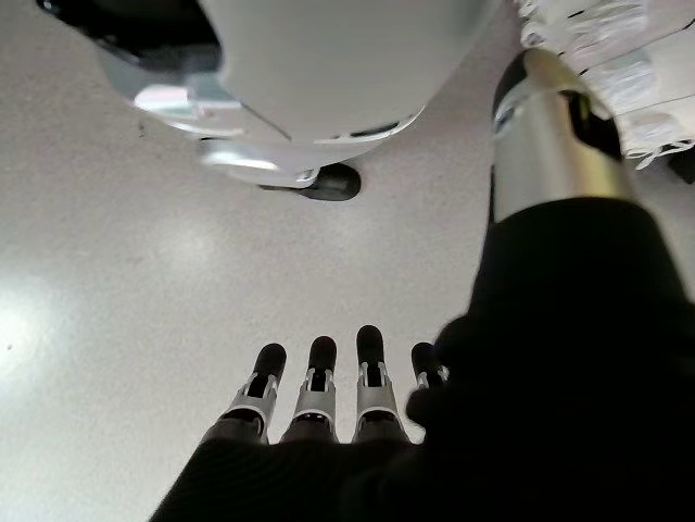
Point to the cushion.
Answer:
(609, 42)

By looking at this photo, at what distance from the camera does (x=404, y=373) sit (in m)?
0.63

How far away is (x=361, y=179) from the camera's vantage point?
1.863ft

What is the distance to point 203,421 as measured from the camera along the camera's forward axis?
0.61 m

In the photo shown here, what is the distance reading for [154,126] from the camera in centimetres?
52.0

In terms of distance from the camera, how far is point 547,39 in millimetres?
525

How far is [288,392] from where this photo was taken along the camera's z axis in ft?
2.02
